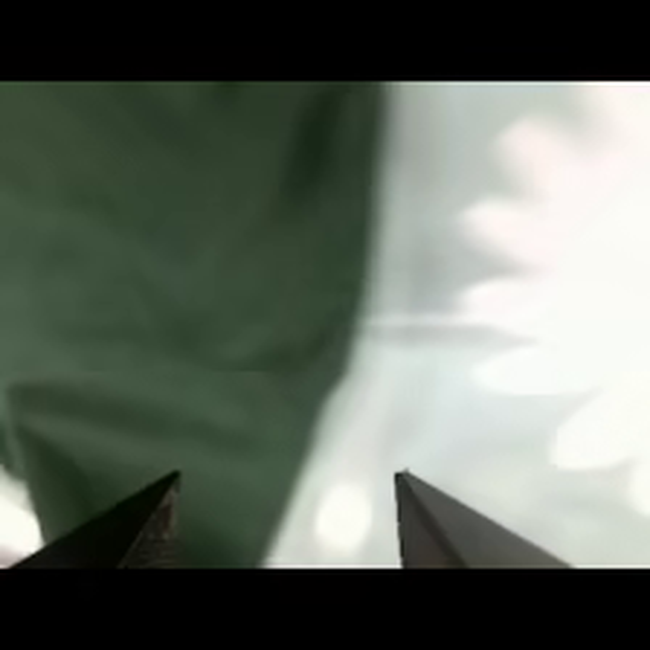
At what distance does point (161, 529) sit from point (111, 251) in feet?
0.337

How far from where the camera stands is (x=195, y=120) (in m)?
0.181

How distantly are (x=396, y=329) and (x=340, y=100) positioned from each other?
0.213 feet

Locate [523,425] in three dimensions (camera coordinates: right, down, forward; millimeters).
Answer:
(69, 18, 189)

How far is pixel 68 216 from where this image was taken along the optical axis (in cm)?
23.3

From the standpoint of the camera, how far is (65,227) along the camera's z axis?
23.7cm

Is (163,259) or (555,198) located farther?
(163,259)

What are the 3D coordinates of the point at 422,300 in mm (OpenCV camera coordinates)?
(38, -16, 180)

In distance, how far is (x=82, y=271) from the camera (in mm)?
243

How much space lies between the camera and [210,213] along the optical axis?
7.77 inches

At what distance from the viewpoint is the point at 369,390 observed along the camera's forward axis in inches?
8.24

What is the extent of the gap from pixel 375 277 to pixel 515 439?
6.3 cm

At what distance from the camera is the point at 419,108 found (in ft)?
0.493

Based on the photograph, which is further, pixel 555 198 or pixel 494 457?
pixel 494 457

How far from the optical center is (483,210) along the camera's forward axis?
0.513ft

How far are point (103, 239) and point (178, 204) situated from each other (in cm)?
4.1

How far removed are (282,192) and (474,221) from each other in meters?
0.052

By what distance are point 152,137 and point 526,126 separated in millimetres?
104

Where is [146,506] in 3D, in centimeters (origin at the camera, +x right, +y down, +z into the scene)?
(-3.4, 3.6, 16.5)

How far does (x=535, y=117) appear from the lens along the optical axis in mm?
140
